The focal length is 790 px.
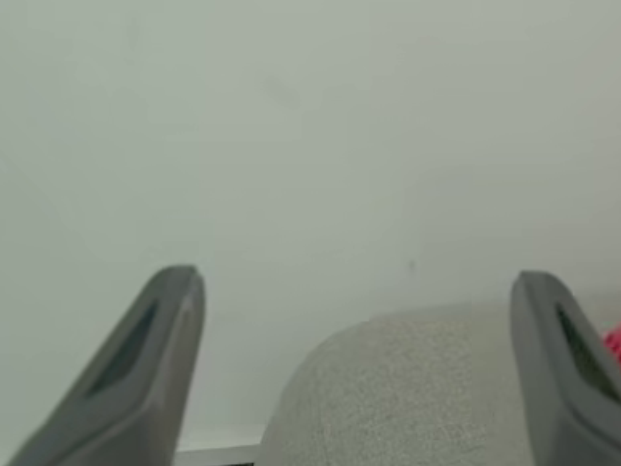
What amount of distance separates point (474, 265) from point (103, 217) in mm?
342

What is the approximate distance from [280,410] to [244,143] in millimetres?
270

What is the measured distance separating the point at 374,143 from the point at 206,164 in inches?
5.78

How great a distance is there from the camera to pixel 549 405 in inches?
3.35

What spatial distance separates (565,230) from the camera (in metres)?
0.735

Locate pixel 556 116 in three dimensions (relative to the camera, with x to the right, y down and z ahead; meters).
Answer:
(0.219, -0.105, 0.689)

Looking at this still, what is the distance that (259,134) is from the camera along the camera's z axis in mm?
673

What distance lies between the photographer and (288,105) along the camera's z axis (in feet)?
2.179

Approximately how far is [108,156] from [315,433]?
35.1cm

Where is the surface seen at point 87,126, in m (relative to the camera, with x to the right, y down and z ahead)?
(-0.184, -0.088, 0.658)

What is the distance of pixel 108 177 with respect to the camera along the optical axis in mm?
676

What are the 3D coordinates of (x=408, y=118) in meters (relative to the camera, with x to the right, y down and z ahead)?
(0.084, -0.100, 0.678)

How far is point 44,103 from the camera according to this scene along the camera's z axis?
0.648 m

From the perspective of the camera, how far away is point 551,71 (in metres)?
0.672

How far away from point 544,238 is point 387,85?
217mm

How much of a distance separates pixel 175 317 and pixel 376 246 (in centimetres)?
63.2

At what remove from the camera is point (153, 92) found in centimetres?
65.1

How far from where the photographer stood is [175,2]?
0.626m
